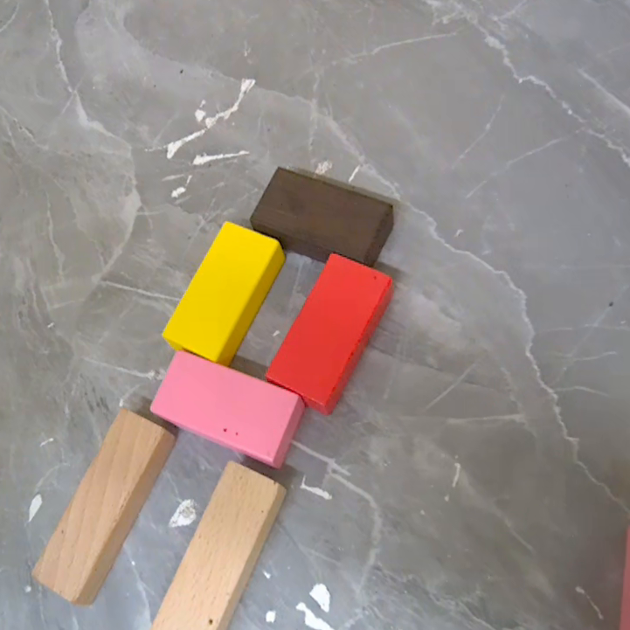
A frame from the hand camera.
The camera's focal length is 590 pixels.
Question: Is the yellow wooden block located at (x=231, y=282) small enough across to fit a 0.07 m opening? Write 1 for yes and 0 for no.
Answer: 1

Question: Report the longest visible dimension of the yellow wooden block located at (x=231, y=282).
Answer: 0.059 m.

